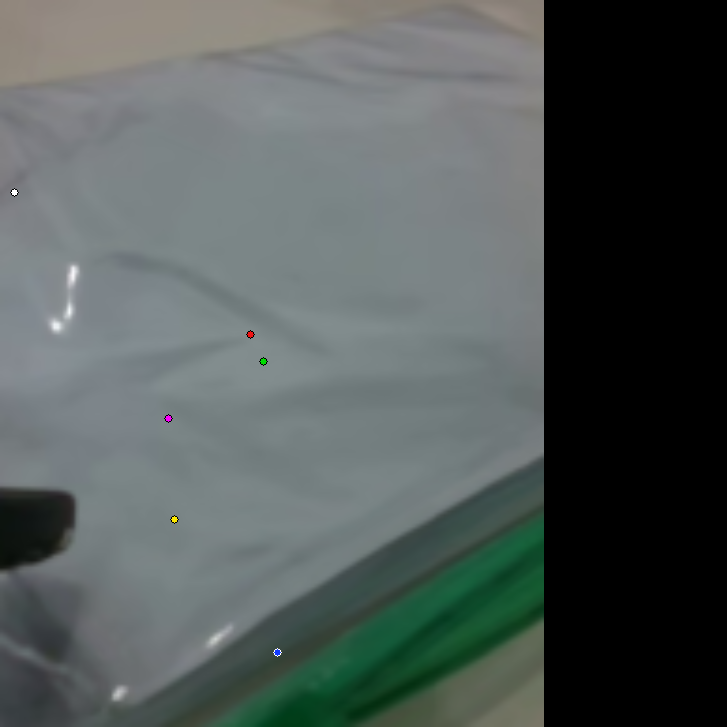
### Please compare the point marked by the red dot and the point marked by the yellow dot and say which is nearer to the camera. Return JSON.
{"answer": "point marked by the yellow dot"}

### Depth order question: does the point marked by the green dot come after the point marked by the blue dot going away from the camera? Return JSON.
{"answer": true}

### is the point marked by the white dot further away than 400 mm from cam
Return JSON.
{"answer": false}

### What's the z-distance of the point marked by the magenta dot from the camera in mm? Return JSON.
{"answer_mm": 195}

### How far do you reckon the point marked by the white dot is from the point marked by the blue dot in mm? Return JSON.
{"answer_mm": 160}

